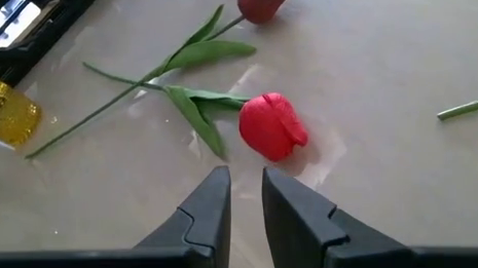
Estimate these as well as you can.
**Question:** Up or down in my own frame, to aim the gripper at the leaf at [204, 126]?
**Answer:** down

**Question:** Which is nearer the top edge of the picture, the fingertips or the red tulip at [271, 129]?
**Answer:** the red tulip at [271, 129]

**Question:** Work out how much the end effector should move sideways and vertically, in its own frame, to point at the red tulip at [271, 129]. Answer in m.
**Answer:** 0.021 m right / 0.020 m down

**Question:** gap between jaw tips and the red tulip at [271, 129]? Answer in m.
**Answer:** 0.100 m

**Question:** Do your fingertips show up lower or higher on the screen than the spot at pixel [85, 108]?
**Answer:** lower

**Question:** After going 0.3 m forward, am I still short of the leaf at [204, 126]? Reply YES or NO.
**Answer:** NO

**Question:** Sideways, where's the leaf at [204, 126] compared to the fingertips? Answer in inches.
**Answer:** 0.9 in left

